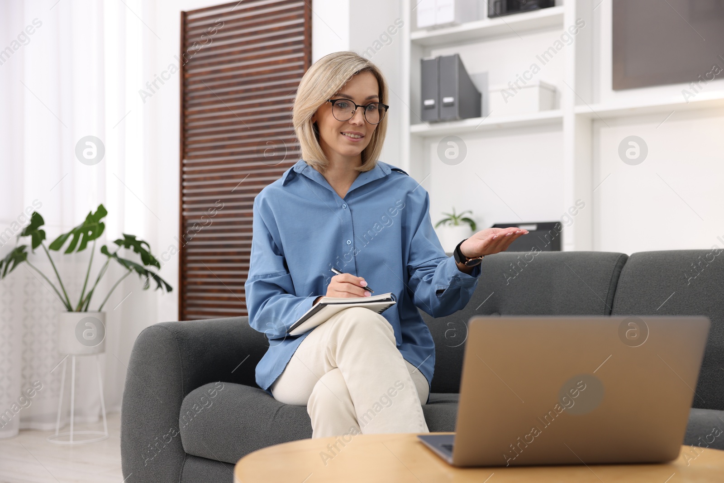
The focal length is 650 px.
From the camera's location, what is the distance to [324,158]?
1809 mm

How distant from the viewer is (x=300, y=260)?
170 centimetres

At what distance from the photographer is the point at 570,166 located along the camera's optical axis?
285cm

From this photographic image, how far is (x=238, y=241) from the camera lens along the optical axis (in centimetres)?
347

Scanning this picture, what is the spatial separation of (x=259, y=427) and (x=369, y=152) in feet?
2.64

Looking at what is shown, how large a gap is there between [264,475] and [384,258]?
991 mm

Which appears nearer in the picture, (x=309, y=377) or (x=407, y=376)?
(x=407, y=376)

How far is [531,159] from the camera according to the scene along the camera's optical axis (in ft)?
10.4

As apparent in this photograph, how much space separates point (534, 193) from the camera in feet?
10.3

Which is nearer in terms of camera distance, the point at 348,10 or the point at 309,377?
the point at 309,377

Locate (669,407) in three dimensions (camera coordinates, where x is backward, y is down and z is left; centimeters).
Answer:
(-77, 20, -36)

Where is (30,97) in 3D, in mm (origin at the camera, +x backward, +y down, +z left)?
(-3271, -720, 1659)

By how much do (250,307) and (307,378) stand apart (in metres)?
0.27

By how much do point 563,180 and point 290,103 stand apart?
1.39m

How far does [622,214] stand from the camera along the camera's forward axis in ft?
9.69

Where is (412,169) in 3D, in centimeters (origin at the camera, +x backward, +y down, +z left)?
(-332, -36, -26)

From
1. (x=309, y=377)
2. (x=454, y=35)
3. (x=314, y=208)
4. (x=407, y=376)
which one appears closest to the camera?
(x=407, y=376)

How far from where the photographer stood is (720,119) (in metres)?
2.74

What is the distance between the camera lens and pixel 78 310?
3139 millimetres

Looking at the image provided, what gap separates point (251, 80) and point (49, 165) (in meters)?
1.12

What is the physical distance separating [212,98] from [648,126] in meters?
2.20

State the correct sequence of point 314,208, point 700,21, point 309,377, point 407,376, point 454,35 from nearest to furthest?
1. point 407,376
2. point 309,377
3. point 314,208
4. point 700,21
5. point 454,35

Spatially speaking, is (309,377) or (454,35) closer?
(309,377)
